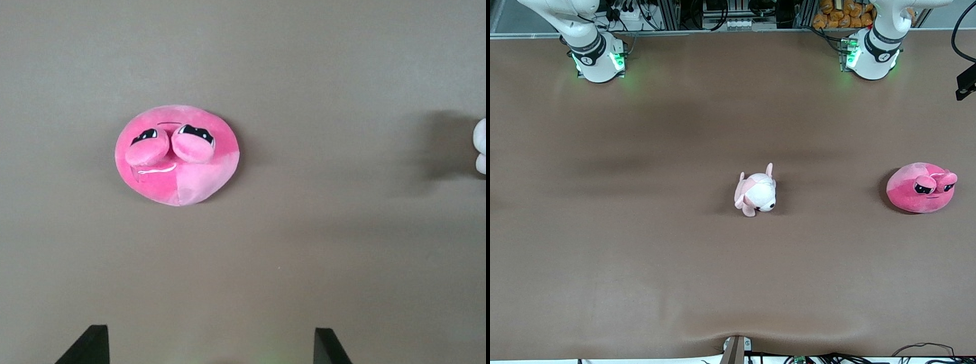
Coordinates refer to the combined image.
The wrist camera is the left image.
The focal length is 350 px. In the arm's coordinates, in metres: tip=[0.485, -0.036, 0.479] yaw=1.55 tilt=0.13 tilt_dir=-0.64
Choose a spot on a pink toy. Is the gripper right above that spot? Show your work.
Pink toy: pixel (177, 155)
Where the gripper would land: (248, 200)
Error right in the picture ~ -0.084 m
Error up in the picture ~ 0.084 m
Picture right, in the arm's axes = (cos(yaw), sin(yaw)) = (cos(1.55), sin(1.55)) = (0.021, 1.000)
Picture up, in the arm's axes = (-sin(yaw), cos(yaw)) = (-1.000, 0.021)
Move = error right * picture right + error up * picture up = -0.084 * (0.021, 1.000) + 0.084 * (-1.000, 0.021) = (-0.086, -0.082) m
Target = tip + move = (0.485, -0.036) + (-0.086, -0.082) = (0.399, -0.118) m
Distance to move = sqrt((-0.086)**2 + (-0.082)**2) = 0.119 m
Lined up (within 0.02 m)? 0.119 >= 0.02, so no
